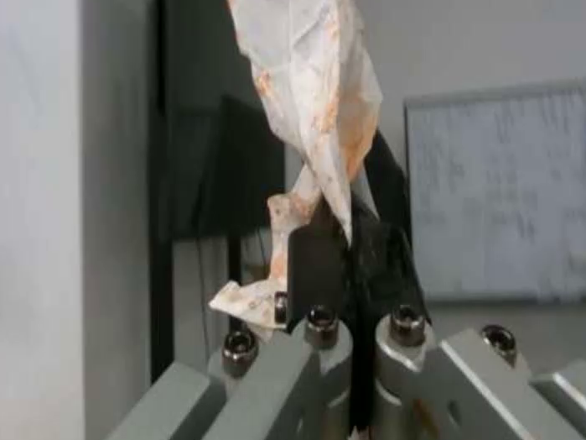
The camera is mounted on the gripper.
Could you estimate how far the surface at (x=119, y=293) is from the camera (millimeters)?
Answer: Approximately 923 mm.
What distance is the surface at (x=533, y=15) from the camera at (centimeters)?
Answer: The camera is 234.1 cm from the surface at (x=533, y=15).
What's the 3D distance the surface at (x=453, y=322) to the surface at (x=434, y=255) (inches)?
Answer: Straight line: 16.1 in.
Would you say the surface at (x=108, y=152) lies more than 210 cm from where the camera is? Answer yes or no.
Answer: no
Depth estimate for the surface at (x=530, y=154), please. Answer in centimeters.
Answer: Depth: 253.9 cm.
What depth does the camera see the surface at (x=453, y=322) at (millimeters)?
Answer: Around 2794 mm.
